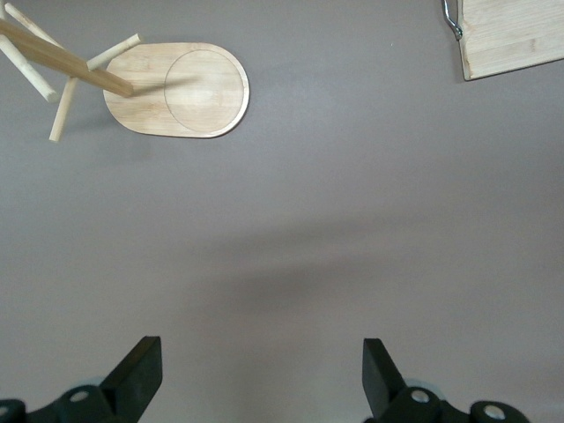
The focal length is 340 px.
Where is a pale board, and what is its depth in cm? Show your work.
Pixel: (190, 85)
Opposite edges: (176, 43), (176, 136)
Apparent span = 136 - 43 = 93 px
Real span ≈ 13.4 cm
Depth = focal length * real span / apparent span = 340 * 13.4 / 93 = 49.0 cm
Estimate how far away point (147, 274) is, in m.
0.57
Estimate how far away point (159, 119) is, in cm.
51.6
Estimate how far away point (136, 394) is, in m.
0.12
